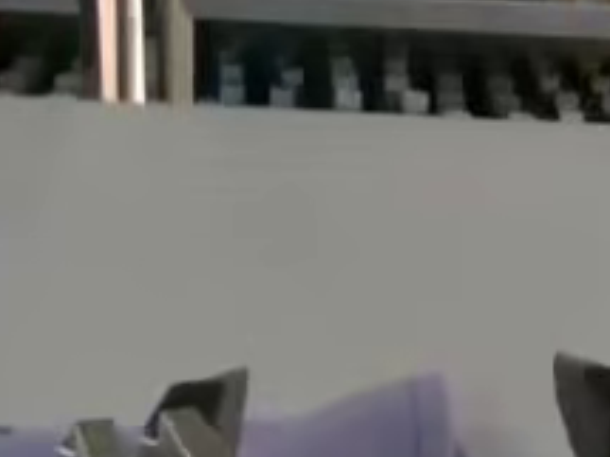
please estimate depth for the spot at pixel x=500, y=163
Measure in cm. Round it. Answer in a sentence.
The spot at pixel x=500, y=163 lies at roughly 53 cm from the camera.

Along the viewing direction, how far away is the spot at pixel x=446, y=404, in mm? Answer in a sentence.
The range from the camera to the spot at pixel x=446, y=404 is 325 mm.

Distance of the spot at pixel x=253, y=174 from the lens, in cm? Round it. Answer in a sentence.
The spot at pixel x=253, y=174 appears at a camera distance of 50 cm.

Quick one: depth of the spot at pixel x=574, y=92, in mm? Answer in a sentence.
Along the camera's viewing axis, the spot at pixel x=574, y=92 is 1239 mm out.

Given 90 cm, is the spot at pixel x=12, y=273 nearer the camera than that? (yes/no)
yes

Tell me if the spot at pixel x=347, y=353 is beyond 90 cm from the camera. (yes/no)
no

